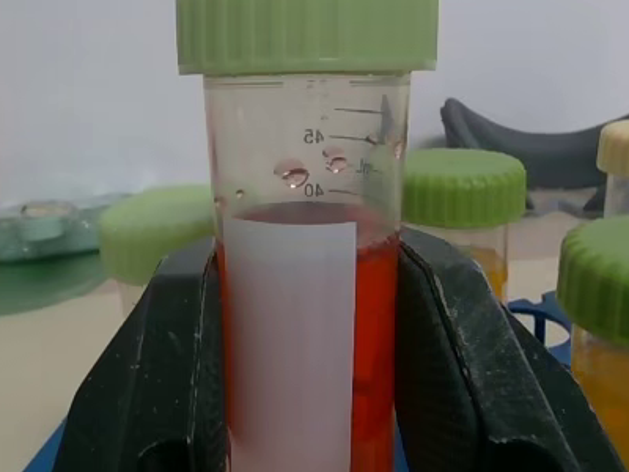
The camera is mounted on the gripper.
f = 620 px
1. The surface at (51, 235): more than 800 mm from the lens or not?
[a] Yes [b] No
[b] No
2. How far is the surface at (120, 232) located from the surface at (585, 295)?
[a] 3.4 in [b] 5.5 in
[a] 3.4 in
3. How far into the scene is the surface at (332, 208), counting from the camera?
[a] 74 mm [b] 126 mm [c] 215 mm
[a] 74 mm
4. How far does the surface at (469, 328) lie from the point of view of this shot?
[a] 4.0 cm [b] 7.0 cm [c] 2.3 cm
[b] 7.0 cm
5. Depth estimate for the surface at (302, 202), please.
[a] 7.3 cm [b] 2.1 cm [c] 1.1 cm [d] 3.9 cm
[a] 7.3 cm
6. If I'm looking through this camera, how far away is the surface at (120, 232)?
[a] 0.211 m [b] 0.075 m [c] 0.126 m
[c] 0.126 m
